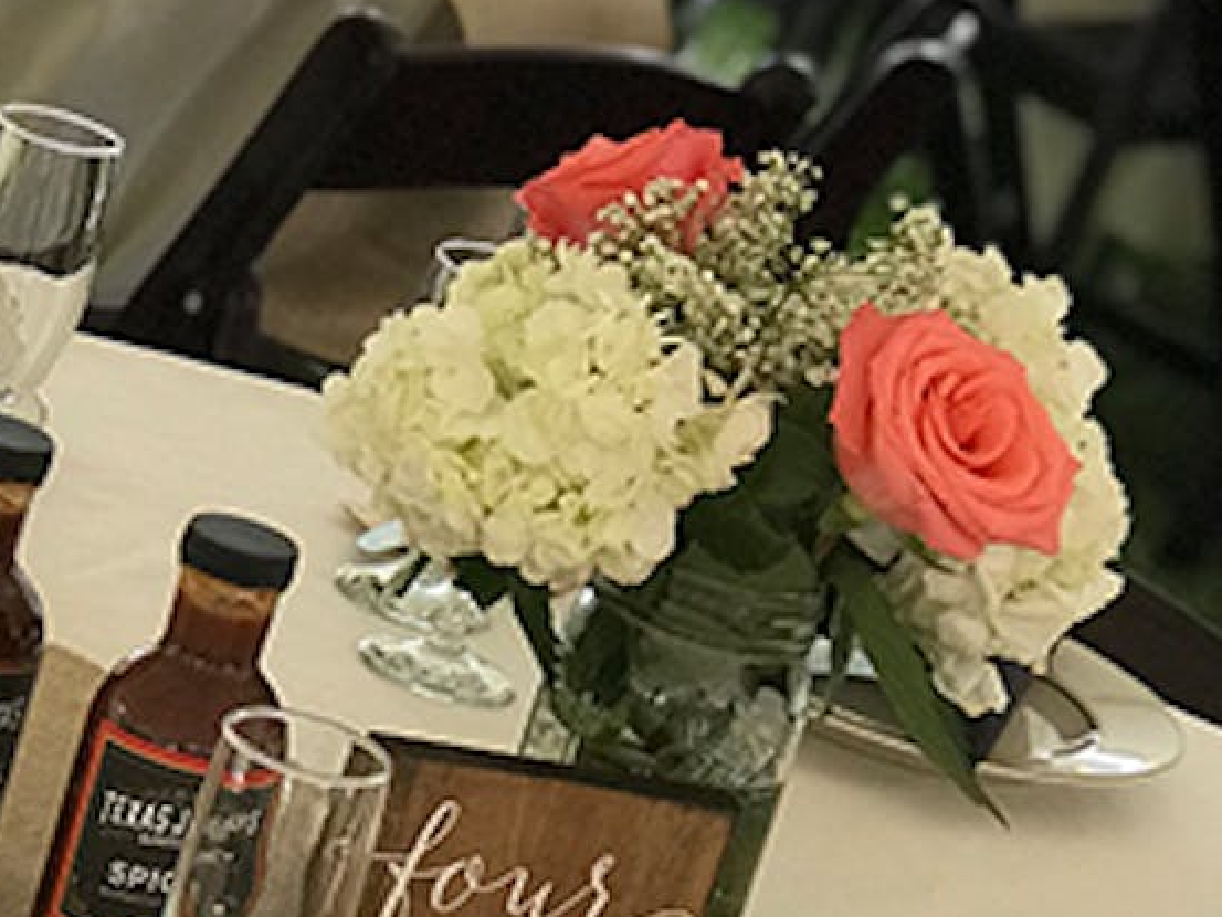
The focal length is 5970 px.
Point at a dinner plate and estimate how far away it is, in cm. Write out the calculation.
Position in the image: (1039, 725)
Edge pixels: (820, 717), (1183, 736)
Size in pixels = √((1183 − 820)² + (736 − 717)²) = 363 px
Real size ≈ 16.2 cm
Depth = focal length × real size / size in pixels = 5970 × 16.2 / 363 = 266.4 cm
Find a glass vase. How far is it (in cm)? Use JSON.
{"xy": [690, 708], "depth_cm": 219.5}
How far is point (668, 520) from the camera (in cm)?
208.9
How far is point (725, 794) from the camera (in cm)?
217.2
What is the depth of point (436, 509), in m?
2.10
